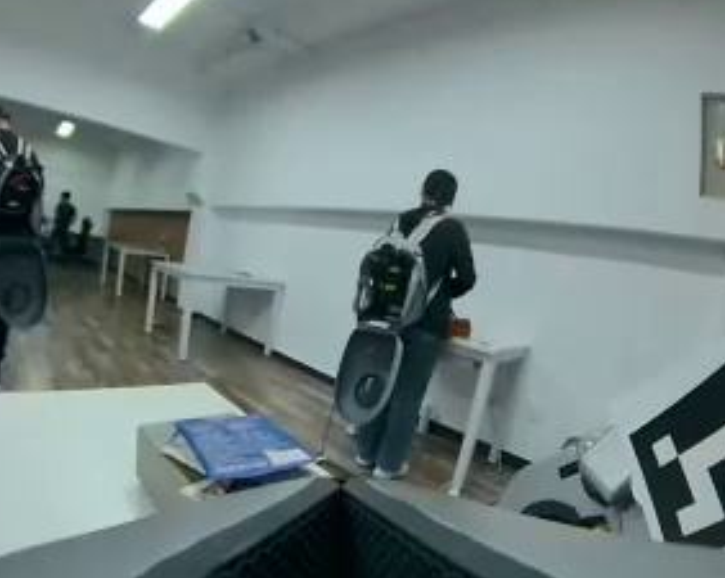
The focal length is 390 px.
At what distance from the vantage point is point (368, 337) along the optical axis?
5.666ft

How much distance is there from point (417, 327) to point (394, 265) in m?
0.32

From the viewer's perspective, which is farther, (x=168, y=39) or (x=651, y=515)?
(x=168, y=39)

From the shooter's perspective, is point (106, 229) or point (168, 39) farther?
point (106, 229)

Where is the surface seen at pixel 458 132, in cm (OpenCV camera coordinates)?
(64.0, -102.8, 243.8)

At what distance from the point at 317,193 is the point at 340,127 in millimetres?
594

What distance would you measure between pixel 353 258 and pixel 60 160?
5.34 m

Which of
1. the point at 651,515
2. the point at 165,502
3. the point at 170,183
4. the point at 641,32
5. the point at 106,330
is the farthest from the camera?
the point at 170,183

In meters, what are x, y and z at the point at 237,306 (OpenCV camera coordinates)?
(-1.333, 0.194, 4.038)

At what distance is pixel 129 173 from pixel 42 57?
289.7 cm

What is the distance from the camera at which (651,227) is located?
5.675 feet

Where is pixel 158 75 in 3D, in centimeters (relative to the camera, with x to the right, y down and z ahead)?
(-226.3, -241.6, 371.4)

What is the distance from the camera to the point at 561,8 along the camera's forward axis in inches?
77.97

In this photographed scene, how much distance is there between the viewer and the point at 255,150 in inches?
151.04

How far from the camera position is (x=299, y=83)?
3453 millimetres

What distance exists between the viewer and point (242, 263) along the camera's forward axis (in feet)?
13.12

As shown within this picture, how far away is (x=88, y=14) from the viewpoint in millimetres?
2966

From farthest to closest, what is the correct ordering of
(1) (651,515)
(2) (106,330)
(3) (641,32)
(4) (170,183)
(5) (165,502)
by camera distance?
(4) (170,183) → (2) (106,330) → (3) (641,32) → (5) (165,502) → (1) (651,515)

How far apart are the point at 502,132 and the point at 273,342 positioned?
2.64m

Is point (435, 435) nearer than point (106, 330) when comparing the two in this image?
Yes

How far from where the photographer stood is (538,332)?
2162 millimetres

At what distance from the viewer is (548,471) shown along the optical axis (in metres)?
0.18

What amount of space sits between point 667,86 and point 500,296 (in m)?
1.52
